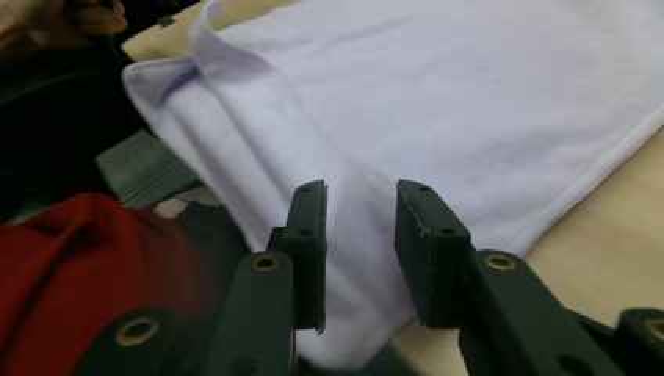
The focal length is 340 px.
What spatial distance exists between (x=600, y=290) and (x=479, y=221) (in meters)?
0.058

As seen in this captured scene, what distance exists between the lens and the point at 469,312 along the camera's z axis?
71mm

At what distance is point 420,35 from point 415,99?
84mm

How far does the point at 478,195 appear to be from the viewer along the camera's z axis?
0.587 feet

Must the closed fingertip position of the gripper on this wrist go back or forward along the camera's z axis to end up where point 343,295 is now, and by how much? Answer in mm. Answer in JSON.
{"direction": "forward", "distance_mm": 32}

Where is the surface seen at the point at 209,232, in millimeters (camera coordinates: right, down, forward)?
(-109, 40, 304)

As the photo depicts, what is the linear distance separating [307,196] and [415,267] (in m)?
0.034

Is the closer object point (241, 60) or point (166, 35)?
point (241, 60)

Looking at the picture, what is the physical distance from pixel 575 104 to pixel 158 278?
0.300m

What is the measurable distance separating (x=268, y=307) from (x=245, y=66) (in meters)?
0.254

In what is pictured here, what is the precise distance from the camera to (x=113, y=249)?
0.840 feet

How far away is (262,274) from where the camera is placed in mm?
65

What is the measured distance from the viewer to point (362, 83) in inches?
10.36

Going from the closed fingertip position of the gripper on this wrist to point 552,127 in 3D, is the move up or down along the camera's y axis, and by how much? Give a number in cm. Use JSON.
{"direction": "up", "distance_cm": 4.1}

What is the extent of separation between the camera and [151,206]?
359 mm

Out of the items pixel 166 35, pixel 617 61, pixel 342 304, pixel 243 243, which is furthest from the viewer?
pixel 166 35

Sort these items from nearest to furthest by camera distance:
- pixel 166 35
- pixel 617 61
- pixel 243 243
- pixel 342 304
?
pixel 342 304 → pixel 617 61 → pixel 243 243 → pixel 166 35

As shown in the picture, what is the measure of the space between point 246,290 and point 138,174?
5.110 feet

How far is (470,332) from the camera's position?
0.070m

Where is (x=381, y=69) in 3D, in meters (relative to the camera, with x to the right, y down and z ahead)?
(0.040, -0.093, 0.269)

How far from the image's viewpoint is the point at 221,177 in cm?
22.1

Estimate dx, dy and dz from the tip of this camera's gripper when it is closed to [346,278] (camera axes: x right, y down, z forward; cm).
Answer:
(-0.2, 3.3, 3.7)

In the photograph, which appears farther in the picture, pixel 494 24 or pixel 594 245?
pixel 494 24

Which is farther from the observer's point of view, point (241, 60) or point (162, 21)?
point (162, 21)

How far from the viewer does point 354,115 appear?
0.242 metres

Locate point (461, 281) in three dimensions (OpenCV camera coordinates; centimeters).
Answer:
(2.8, 2.0, 7.3)

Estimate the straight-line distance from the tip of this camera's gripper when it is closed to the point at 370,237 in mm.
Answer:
53
